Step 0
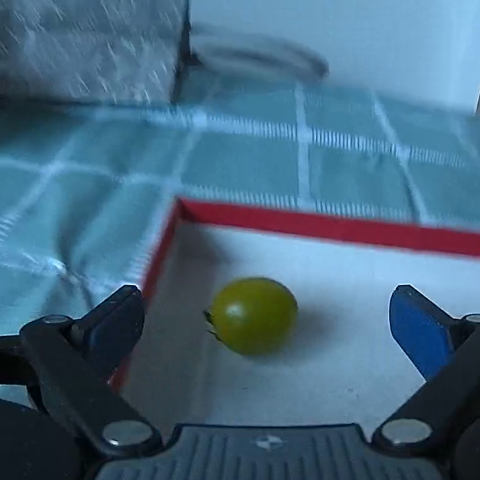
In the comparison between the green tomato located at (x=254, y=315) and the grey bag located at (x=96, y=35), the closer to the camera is the green tomato.
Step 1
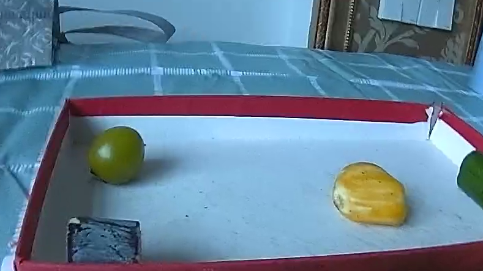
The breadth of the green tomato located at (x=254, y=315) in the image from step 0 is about 3.6 centimeters.
